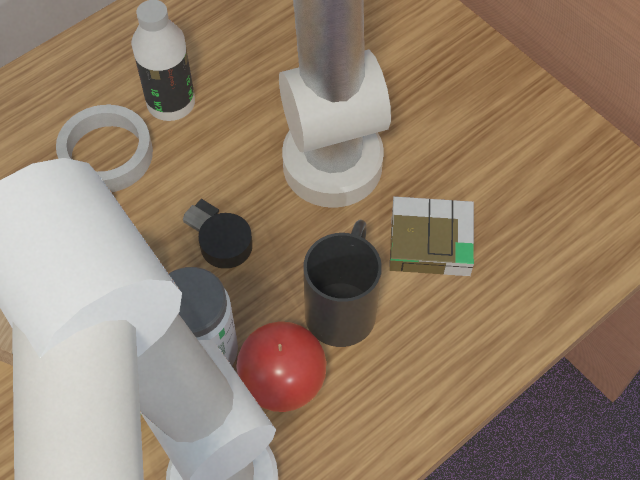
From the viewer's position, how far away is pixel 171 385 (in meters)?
0.568

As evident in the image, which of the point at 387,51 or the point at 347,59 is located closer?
the point at 347,59

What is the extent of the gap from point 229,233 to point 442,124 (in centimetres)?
27.2

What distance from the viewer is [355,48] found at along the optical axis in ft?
2.851

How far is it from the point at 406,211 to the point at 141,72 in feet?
1.018

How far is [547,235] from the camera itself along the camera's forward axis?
1.005m

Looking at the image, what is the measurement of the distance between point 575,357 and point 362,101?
913mm

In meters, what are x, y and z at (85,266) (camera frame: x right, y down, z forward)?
(-0.103, 0.012, 0.430)

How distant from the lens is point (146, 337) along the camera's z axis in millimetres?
476

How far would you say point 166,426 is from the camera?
63.4 centimetres

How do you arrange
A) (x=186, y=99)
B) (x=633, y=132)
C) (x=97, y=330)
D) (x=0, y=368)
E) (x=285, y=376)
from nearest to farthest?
(x=97, y=330) < (x=285, y=376) < (x=0, y=368) < (x=186, y=99) < (x=633, y=132)

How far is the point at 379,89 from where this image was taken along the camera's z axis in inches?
35.98

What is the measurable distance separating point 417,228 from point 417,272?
4.4 cm

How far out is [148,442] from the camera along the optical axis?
2.939ft

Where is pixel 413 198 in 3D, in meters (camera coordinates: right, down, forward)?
(0.095, -0.042, 0.995)

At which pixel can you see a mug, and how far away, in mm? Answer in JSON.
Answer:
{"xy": [342, 278], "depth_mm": 964}

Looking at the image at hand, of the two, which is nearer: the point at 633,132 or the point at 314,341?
the point at 314,341

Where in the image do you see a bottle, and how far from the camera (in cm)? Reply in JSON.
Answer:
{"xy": [162, 63], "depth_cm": 99.4}

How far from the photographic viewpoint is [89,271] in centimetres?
42.9
